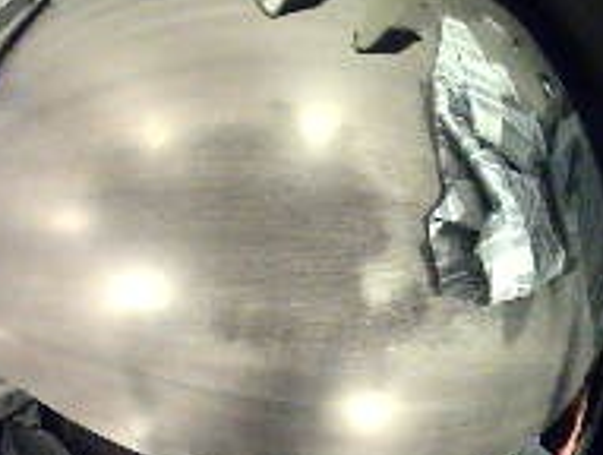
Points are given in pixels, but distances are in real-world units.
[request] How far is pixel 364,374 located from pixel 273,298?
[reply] ~3.9 inches
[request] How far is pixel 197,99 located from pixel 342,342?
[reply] ~9.9 inches
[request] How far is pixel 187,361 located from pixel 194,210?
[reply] ~5.1 inches
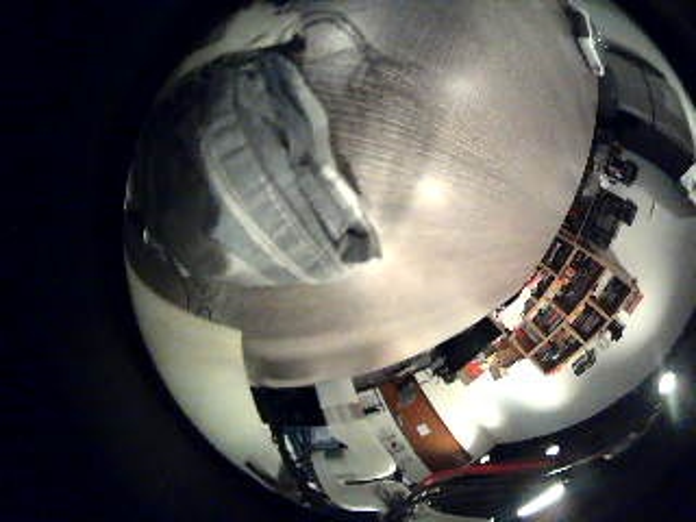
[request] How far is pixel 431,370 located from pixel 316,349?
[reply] ~144.0 inches
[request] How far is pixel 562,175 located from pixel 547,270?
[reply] ~70.2 inches
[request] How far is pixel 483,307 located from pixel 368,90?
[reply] ~15.1 inches
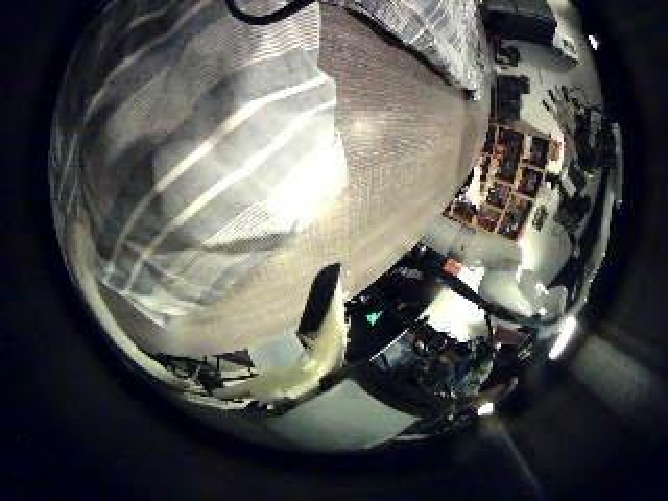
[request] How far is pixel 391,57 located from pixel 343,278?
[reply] ~7.2 inches
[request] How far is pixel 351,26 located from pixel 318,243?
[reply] ~5.2 inches
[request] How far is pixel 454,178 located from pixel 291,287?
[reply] ~12.1 inches
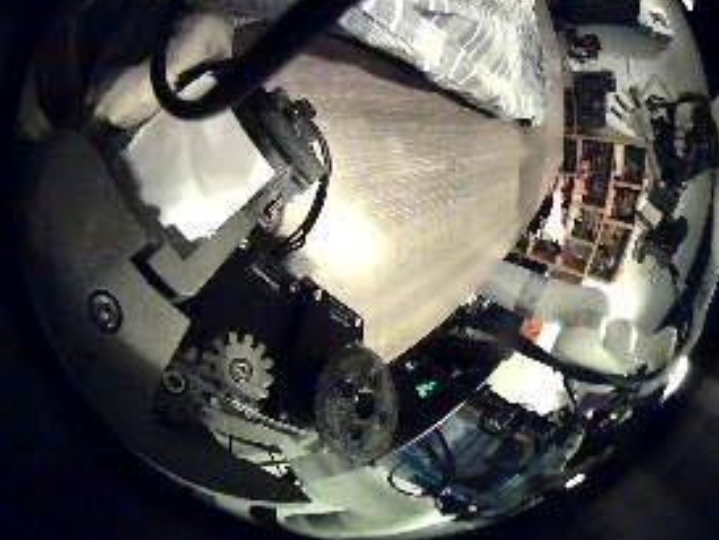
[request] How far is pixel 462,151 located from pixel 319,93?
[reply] ~4.8 inches
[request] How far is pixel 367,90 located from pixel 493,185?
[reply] ~7.0 inches
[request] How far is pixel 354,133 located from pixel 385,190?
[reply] ~1.6 inches
